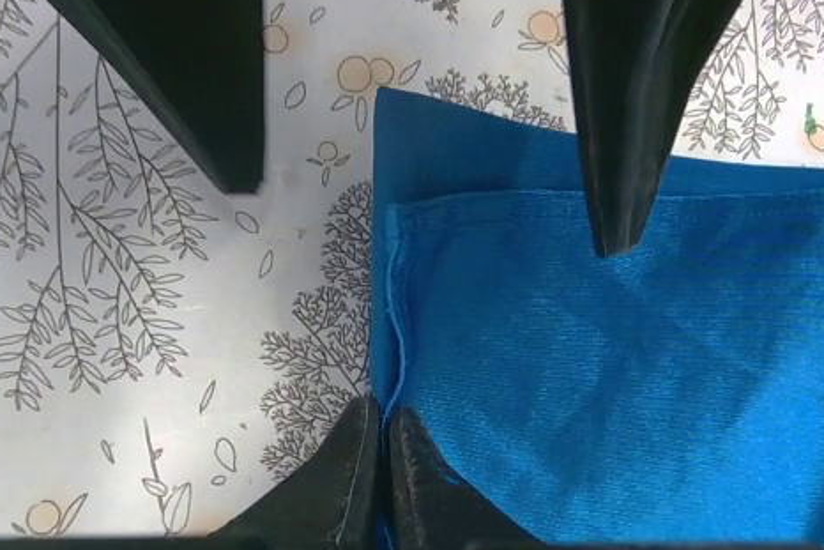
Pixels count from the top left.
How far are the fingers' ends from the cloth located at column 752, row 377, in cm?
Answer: Something like 10.8 centimeters.
